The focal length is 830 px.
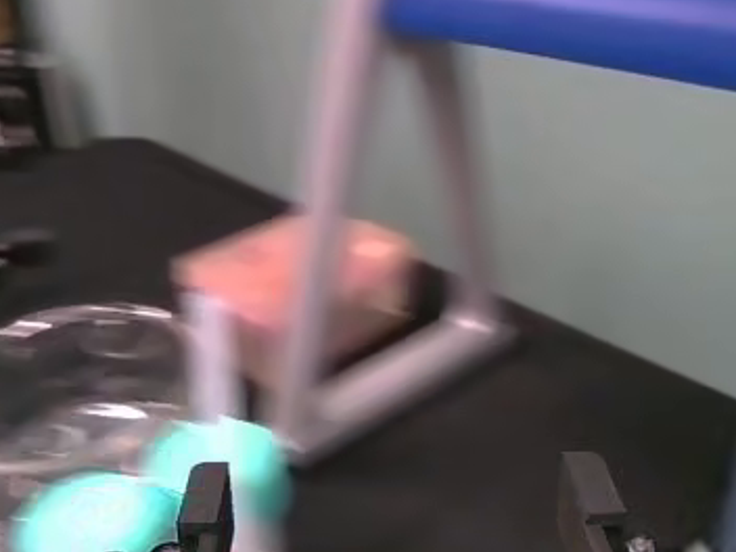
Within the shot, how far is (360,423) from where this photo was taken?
1.398 feet

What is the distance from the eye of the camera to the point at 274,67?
3.710 ft

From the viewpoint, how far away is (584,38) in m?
0.280

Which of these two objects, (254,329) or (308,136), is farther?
(308,136)

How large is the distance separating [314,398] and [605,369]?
0.174m

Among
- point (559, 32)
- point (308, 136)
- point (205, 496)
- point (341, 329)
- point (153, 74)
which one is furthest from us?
point (153, 74)

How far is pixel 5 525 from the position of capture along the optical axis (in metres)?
0.251

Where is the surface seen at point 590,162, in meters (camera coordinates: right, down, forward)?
(0.211, -0.109, 0.782)

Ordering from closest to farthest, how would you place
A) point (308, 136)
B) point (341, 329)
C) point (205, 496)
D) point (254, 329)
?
point (205, 496), point (254, 329), point (341, 329), point (308, 136)

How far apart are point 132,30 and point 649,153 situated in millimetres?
1016

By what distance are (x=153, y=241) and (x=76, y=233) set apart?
2.85 inches

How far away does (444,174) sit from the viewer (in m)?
0.430

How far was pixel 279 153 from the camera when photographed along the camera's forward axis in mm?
1202

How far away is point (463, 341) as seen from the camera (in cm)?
47.5

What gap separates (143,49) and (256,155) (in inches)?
13.83

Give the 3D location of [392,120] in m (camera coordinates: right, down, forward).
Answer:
(0.028, -0.186, 0.970)

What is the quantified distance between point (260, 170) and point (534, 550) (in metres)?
0.974

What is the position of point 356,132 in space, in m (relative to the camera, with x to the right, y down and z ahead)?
(-0.005, -0.063, 0.357)

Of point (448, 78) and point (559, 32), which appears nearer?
point (559, 32)

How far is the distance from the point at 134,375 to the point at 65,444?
0.121 ft

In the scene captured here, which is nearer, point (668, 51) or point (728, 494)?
point (668, 51)

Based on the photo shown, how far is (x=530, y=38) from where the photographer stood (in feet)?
0.968

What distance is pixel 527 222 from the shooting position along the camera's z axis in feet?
2.857
